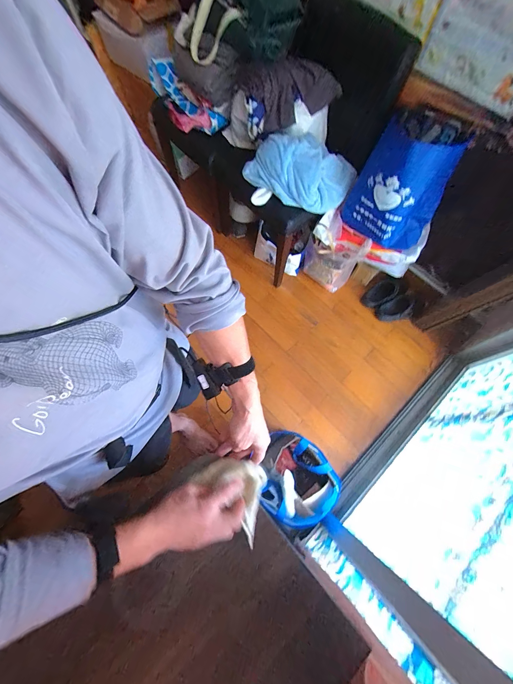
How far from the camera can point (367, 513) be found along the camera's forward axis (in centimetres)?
107.5

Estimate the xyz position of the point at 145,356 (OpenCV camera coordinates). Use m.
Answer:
(-0.155, 0.021, 0.381)

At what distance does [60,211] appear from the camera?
18.6cm

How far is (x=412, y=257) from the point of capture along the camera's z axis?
1187 mm

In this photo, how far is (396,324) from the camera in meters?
1.499

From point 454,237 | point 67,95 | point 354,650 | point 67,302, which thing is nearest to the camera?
point 67,95

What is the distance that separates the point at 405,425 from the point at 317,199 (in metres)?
1.111

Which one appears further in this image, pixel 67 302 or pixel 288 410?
pixel 288 410

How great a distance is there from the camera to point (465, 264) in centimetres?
133.1

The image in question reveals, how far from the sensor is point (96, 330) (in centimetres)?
29.0

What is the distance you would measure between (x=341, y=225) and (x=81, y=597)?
1344 millimetres

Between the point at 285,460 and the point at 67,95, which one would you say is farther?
the point at 285,460

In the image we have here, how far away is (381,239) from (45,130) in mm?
1206

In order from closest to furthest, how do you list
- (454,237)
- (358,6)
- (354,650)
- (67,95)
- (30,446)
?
(67,95), (30,446), (354,650), (358,6), (454,237)

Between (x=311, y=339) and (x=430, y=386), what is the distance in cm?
64.6

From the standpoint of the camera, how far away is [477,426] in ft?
2.974

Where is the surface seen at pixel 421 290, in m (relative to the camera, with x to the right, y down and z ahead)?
(0.878, -0.273, 1.455)

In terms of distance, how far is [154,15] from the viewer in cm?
140.6

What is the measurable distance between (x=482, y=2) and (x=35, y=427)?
1.470 meters

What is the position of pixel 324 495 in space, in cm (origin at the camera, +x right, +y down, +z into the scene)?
(25.1, 56.7, 101.4)

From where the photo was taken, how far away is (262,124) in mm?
1110

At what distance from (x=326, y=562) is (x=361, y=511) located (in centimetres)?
31.3

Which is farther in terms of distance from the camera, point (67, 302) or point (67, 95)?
point (67, 302)
